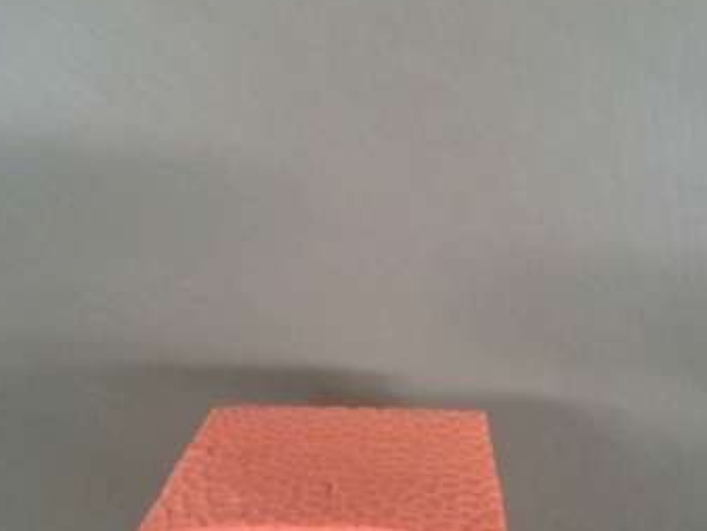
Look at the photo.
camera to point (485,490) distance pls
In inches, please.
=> 6 in or so.
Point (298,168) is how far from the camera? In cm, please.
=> 22 cm.
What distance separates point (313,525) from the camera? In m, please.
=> Depth: 0.13 m.
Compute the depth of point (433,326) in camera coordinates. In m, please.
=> Roughly 0.22 m.
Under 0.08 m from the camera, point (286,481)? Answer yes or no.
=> no
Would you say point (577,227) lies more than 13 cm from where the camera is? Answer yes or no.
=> yes
